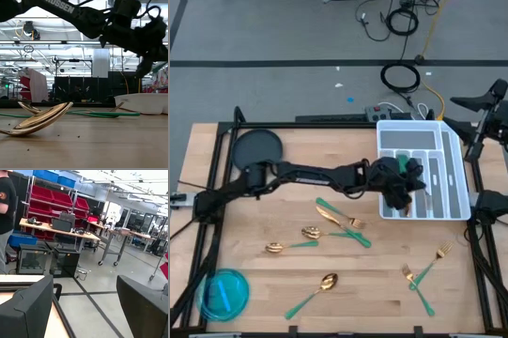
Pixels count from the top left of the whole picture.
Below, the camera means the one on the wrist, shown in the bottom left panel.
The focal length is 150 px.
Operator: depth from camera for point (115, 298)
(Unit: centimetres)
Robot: ~275.8 cm.
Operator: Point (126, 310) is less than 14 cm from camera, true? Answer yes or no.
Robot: Yes.
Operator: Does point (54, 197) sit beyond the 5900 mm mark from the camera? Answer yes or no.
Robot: No.
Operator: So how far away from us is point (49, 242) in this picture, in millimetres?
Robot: ~3676 mm.
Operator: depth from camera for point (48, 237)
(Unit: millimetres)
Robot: ~3646 mm.
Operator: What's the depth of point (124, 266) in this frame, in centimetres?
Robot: ~462.2 cm.
